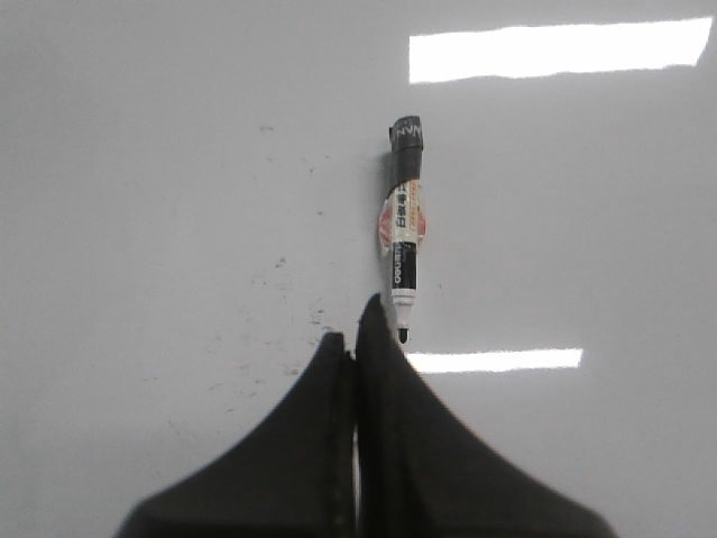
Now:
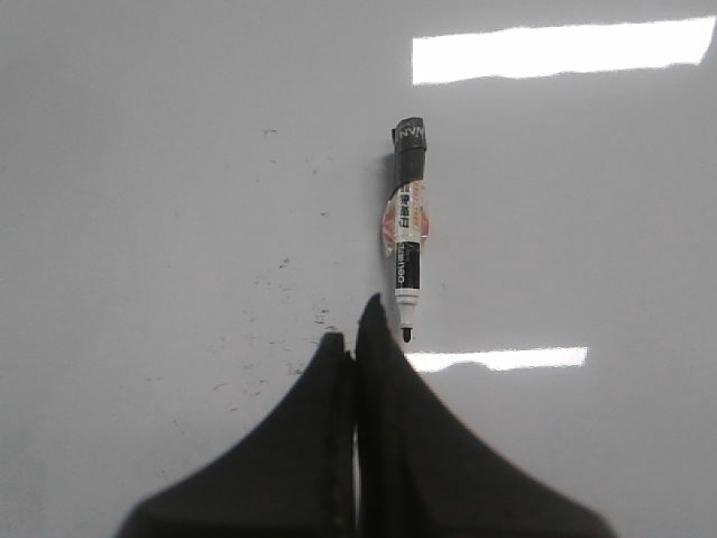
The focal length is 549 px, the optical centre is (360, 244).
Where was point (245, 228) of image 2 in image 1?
[240, 227]
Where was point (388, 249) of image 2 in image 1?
[385, 249]
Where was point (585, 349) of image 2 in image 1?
[581, 351]
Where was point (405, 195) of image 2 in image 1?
[402, 195]
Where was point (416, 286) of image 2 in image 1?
[413, 287]
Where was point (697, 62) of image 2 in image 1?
[694, 63]
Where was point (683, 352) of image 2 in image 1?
[679, 353]
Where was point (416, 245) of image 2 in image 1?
[413, 245]
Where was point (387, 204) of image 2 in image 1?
[384, 204]
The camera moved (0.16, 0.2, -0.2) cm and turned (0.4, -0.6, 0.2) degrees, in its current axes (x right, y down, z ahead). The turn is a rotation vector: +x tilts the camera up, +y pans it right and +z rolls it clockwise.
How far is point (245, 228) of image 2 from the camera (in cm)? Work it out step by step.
Same point in image 1: (240, 227)
Lens distortion: small
Without the rotation = (240, 227) rotated by (-0.4, 0.6, -0.2) degrees = (246, 231)
Parallax in y = 231 - 228 = 3 px, too small to triangulate
Depth ~ 35.4 cm
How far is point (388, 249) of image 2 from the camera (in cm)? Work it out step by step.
Same point in image 1: (385, 249)
Lens distortion: small
Without the rotation = (385, 249) rotated by (-0.4, 0.6, -0.2) degrees = (391, 253)
Parallax in y = 253 - 249 = 4 px, too small to triangulate
Depth ~ 33.9 cm
